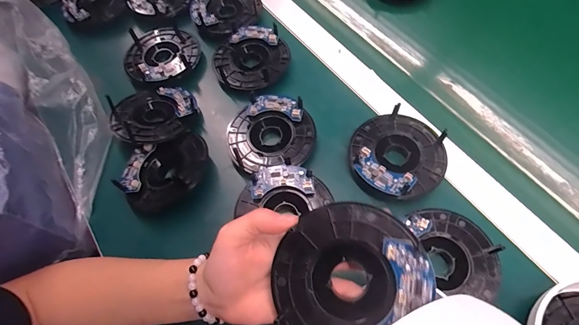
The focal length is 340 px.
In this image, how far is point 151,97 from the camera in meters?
0.426

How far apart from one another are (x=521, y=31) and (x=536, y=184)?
80.1cm

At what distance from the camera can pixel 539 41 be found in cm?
95.1

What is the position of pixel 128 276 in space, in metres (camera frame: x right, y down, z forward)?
(-0.135, 0.096, 0.283)

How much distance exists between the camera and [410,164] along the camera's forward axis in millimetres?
363

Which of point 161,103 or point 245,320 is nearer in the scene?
point 245,320

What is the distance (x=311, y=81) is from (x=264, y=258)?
0.260 m

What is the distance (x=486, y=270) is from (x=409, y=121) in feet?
0.564

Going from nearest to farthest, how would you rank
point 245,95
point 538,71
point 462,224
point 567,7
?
1. point 462,224
2. point 245,95
3. point 567,7
4. point 538,71

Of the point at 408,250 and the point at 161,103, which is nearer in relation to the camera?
the point at 408,250

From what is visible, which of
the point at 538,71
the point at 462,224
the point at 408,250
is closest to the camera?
the point at 408,250

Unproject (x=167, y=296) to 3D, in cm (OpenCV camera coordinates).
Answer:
(-9.3, 10.2, 25.8)

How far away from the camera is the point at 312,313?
0.222m

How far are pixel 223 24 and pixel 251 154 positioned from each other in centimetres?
21.5

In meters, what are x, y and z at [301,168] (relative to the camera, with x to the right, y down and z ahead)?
(0.012, 0.007, 0.353)

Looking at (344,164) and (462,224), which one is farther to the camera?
(344,164)

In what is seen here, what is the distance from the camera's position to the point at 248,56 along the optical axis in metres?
0.461

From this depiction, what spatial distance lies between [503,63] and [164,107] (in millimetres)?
1041

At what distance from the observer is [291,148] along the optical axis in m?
0.385

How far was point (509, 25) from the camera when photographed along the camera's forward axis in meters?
0.951

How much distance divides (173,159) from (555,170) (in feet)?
1.387

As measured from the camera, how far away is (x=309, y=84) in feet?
1.406

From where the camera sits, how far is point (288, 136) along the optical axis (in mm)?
393
